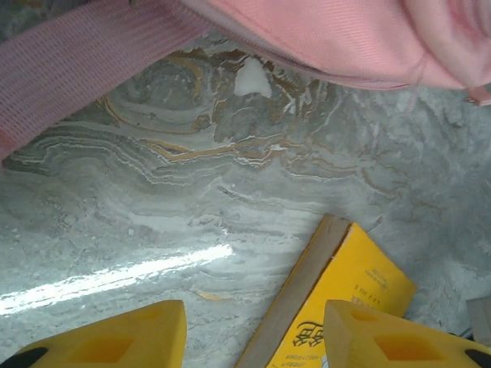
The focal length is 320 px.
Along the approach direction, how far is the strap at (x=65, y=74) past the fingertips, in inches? 1.8
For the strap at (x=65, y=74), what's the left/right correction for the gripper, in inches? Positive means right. -2.5
